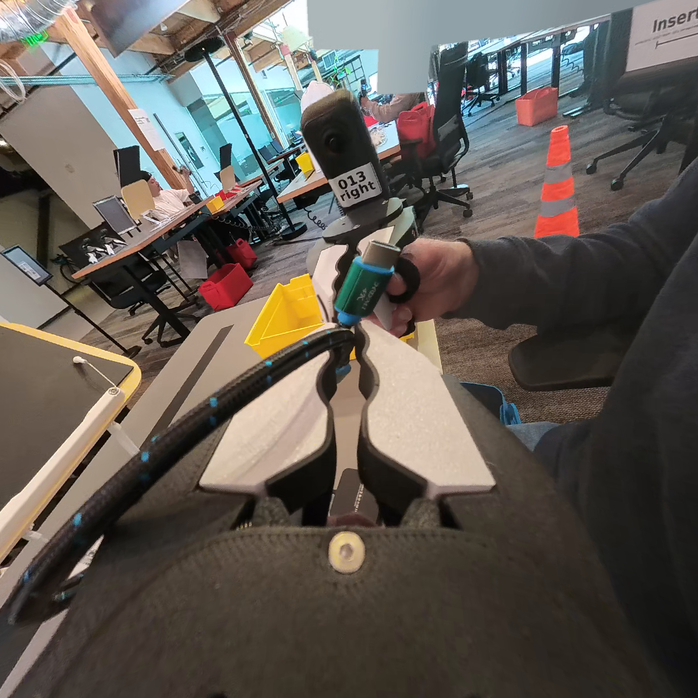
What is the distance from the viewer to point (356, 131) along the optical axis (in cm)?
21.5

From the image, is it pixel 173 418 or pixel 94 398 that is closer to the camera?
pixel 94 398

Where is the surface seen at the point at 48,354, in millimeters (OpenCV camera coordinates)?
(-447, 9, 437)

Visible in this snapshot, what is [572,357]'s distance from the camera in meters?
0.31

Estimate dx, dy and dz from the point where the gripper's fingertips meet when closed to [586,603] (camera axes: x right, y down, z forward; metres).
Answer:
(0.037, 0.051, -0.096)

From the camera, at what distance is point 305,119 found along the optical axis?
8.30 inches

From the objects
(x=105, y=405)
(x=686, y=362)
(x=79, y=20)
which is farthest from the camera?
(x=79, y=20)

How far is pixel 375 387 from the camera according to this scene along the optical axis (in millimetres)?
90

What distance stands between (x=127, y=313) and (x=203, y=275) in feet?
5.69

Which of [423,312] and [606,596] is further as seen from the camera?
[423,312]

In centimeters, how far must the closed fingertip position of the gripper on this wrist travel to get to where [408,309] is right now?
14.3

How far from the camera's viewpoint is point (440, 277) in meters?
0.27

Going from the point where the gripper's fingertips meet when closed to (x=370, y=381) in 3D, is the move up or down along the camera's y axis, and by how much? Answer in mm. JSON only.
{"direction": "down", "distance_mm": 21}

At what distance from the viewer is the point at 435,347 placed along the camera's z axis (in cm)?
49.2

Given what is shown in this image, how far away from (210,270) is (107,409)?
4206 millimetres

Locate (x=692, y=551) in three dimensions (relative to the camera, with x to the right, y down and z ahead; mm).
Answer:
(193, 114, 165)

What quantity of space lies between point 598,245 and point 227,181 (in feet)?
13.36

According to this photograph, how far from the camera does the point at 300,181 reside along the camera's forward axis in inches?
75.37

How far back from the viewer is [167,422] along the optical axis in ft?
2.07

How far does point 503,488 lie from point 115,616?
0.07m

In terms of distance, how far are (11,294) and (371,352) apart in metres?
7.39

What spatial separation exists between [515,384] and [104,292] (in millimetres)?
3412

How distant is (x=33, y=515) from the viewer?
0.32 m

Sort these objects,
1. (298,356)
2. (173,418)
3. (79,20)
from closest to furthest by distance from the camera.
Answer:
(298,356)
(173,418)
(79,20)

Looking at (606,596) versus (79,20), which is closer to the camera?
(606,596)

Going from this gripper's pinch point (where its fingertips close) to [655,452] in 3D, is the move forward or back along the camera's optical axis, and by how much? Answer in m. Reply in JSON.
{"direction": "forward", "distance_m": 0.049}

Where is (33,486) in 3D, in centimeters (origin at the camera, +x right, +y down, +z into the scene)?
(-34.5, 15.0, 32.1)
